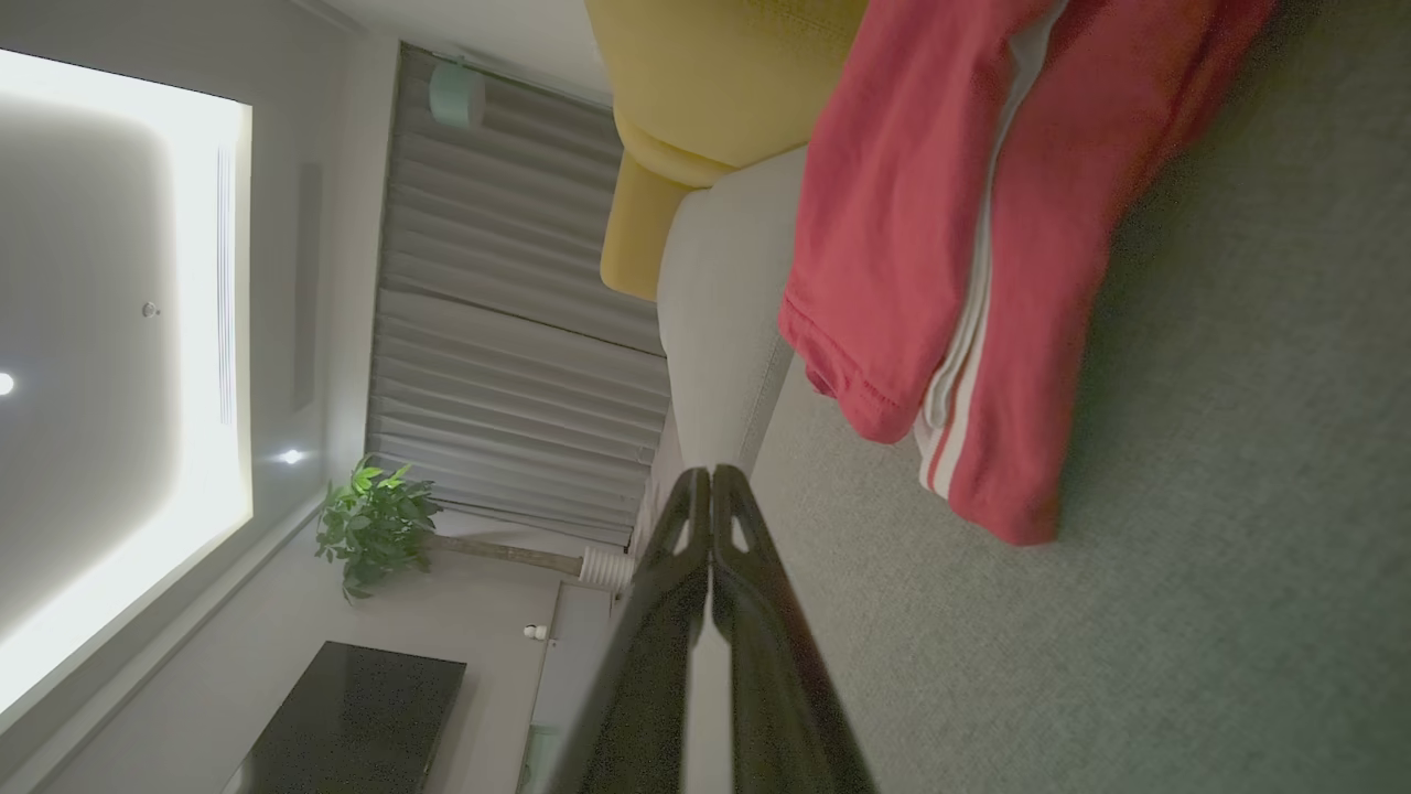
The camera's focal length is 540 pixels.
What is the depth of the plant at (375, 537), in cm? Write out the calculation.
Real size ≈ 76.3 cm
Edges: (364, 597), (388, 474)
Apparent size = √((388 - 364)² + (597 - 474)²) = 125 px
Depth = focal length × real size / apparent size = 540 × 76.3 / 125 = 329.6 cm
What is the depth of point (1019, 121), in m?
0.142
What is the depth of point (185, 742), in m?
2.206
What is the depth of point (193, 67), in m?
2.145
